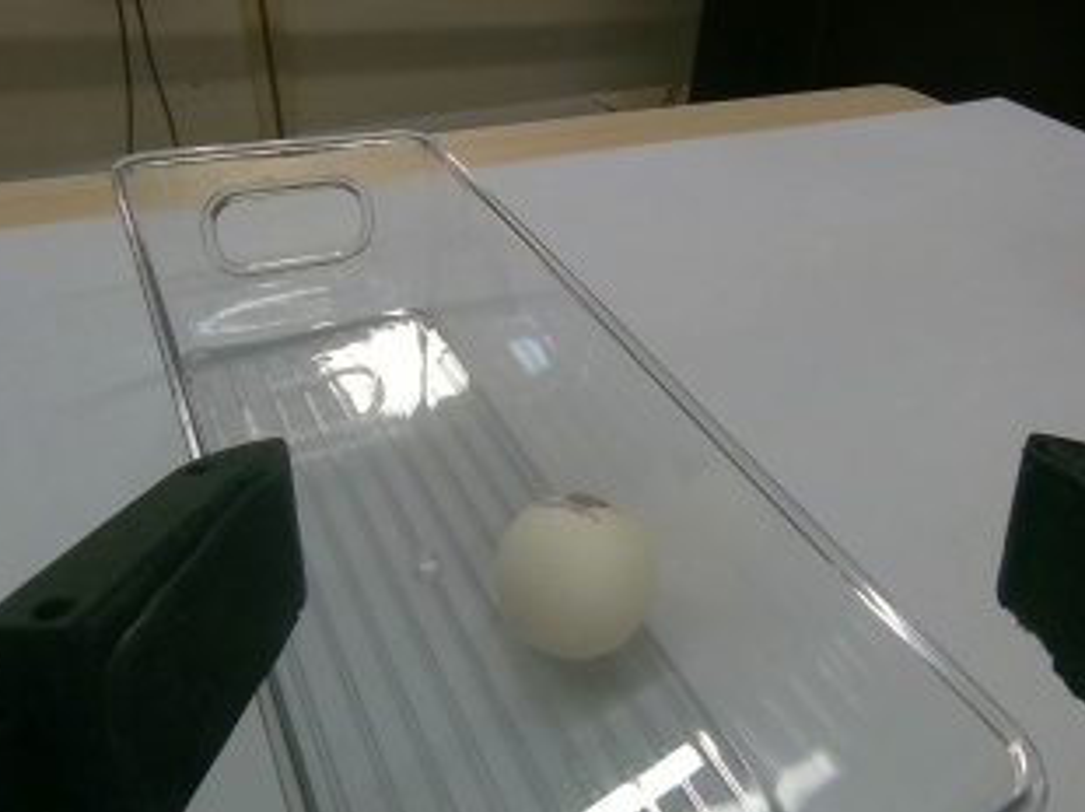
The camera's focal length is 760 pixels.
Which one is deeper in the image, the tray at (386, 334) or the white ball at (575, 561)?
tray

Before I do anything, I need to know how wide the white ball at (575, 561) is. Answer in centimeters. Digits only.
3.9

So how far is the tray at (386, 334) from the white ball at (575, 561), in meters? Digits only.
0.156

